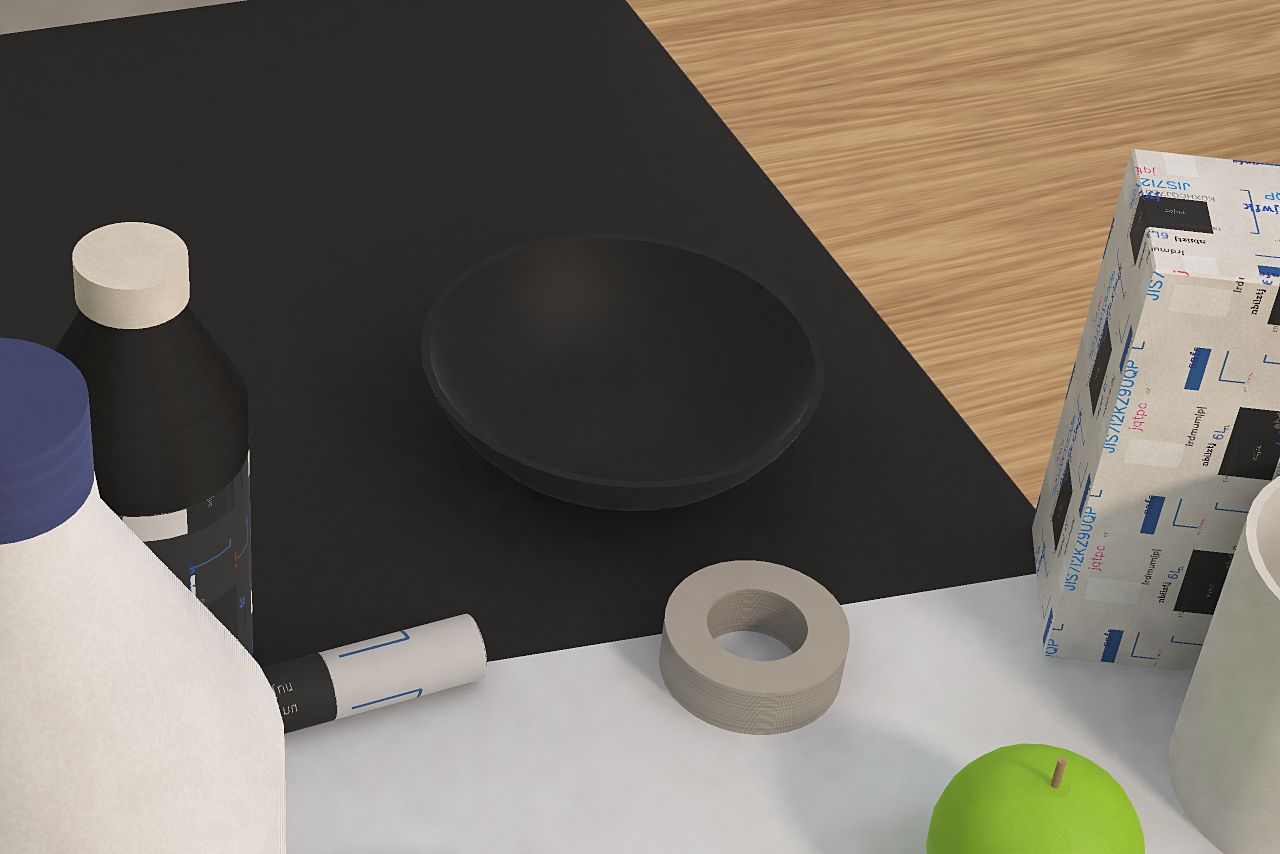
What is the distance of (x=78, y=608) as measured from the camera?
370 mm

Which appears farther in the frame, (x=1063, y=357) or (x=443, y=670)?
(x=1063, y=357)

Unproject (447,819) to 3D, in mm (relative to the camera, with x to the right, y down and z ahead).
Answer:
(-57, 116, 707)

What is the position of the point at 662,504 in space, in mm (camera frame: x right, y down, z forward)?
(7, 25, 784)

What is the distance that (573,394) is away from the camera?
2.809 ft

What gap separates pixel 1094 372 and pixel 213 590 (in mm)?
279

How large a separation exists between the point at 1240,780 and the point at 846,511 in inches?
6.98

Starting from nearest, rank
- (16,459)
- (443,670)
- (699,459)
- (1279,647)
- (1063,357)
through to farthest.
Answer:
(16,459) < (1279,647) < (443,670) < (699,459) < (1063,357)

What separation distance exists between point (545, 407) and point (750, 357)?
76 millimetres

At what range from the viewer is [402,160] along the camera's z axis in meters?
0.966

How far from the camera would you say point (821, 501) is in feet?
2.725

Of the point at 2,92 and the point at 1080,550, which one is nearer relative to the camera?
the point at 1080,550

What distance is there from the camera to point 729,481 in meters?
0.783

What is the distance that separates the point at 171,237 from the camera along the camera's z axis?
640mm

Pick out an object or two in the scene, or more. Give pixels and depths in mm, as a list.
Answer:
- battery (377, 672): 724 mm

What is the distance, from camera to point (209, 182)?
942 mm

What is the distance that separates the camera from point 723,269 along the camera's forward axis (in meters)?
0.866

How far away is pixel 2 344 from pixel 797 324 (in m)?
0.499
